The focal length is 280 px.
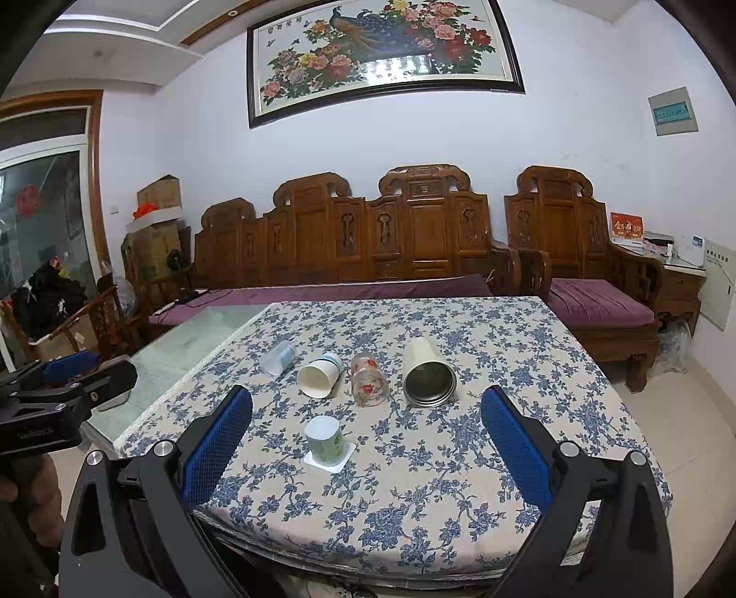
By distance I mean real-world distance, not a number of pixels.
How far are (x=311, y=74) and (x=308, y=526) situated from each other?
214.3 cm

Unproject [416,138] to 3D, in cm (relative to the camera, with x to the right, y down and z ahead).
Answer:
(29.2, -100.3, 142.2)

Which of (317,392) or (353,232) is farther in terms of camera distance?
(353,232)

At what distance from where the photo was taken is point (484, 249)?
4.768ft

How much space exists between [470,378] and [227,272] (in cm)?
190.7

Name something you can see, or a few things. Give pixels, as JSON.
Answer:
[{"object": "red box", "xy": [625, 227]}]

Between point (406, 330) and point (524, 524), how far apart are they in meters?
0.565

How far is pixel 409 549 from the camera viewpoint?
23.0cm

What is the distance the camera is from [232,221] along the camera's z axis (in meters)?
1.836

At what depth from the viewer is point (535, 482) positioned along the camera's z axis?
0.062 m

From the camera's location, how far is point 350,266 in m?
1.662

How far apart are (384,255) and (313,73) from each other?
4.419 ft

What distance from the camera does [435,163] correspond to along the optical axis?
1.450 meters

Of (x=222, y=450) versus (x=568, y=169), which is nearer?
(x=222, y=450)

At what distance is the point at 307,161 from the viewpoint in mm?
1614

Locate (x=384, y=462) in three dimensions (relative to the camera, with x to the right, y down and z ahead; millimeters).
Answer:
(26, 218, 363)

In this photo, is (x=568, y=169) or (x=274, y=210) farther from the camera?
(x=274, y=210)

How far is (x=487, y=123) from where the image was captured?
128.0 cm
